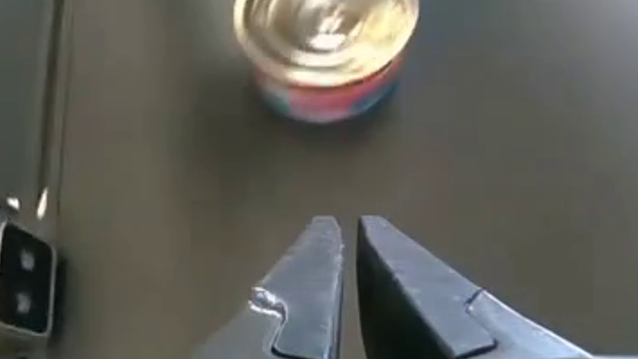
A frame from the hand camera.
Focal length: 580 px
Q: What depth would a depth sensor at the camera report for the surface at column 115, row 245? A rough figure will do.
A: Roughly 11 inches
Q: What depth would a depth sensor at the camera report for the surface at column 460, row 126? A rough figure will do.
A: Roughly 12 inches
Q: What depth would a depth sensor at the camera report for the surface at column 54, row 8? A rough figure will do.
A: Roughly 13 inches
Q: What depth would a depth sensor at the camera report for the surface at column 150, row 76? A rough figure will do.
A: Roughly 12 inches
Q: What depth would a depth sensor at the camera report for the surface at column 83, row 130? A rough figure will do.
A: Roughly 12 inches
